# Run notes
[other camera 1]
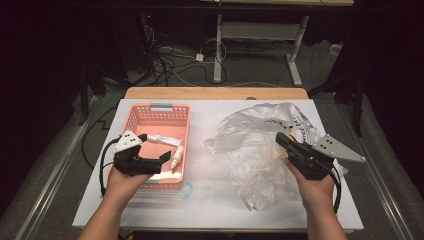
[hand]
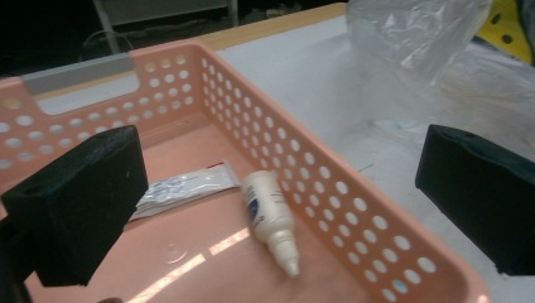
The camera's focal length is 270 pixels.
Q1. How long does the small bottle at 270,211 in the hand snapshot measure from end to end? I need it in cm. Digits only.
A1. 7.6

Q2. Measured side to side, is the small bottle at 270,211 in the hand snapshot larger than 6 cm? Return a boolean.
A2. False

